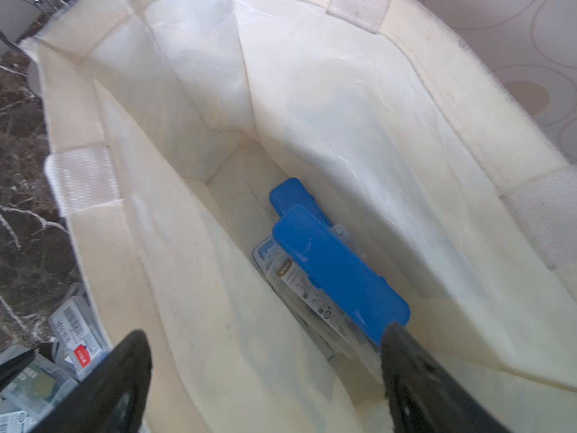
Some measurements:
In the photo, is the canvas bag at (252, 64) right or left of the blue case at (342, 276)? Answer: left
So the gripper's too far from the canvas bag at (252, 64) — which way should it move in the image, up or down? Answer: up
Does the blue case at (342, 276) need to move down or up in the image so that it reaches the canvas bag at (252, 64)? Answer: up
